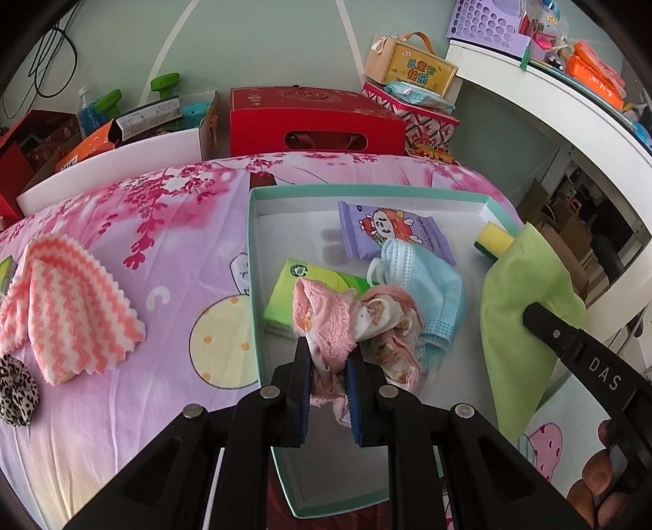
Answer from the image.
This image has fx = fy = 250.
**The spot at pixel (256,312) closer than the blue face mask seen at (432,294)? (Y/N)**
Y

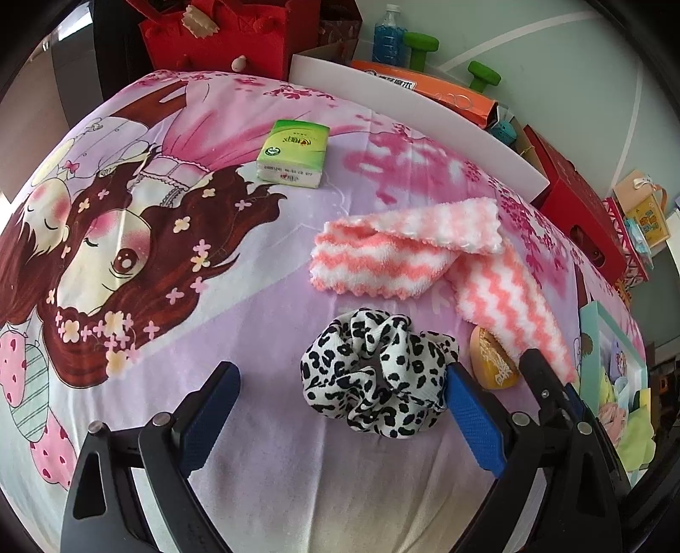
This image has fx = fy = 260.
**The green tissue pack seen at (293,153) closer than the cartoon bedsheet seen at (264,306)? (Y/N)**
N

